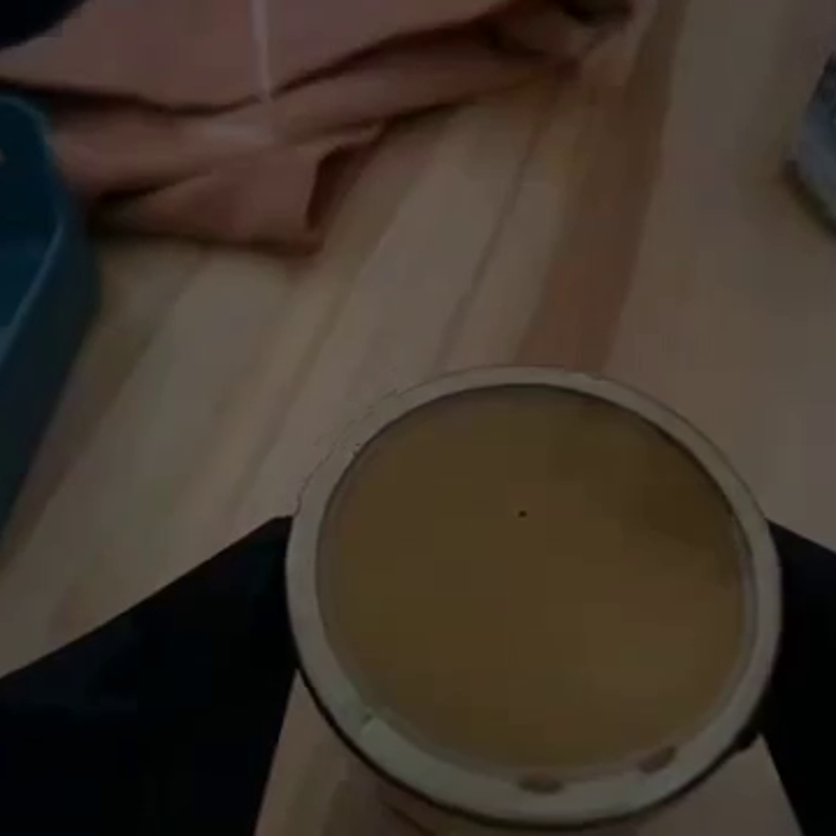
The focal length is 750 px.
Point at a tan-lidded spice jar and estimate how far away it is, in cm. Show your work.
Location: (528, 570)
Edges: (289, 596), (781, 596)
Span in the image = 781 − 289 = 492 px
Real span ≈ 5.7 cm
Depth = focal length × real span ÷ span in the image = 750 × 5.7 ÷ 492 = 8.7 cm
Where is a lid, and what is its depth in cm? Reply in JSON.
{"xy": [314, 674], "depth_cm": 8.2}
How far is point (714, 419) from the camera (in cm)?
22.4
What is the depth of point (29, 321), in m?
0.215
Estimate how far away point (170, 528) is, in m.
0.217
